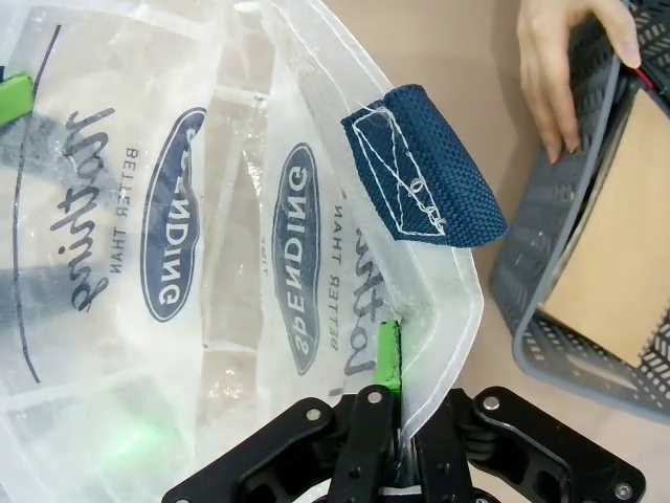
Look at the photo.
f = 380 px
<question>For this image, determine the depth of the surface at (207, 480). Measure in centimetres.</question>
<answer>7.3 cm, roughly.</answer>
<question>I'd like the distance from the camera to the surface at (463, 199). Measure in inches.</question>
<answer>Maybe 3.5 in.</answer>
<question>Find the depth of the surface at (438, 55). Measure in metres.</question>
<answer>0.307 m from the camera.</answer>
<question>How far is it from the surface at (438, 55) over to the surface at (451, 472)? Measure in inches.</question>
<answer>About 13.5 in apart.</answer>
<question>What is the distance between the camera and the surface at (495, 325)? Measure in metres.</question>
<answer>The surface at (495, 325) sits about 0.320 m away.</answer>
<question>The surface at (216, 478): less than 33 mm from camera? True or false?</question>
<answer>false</answer>
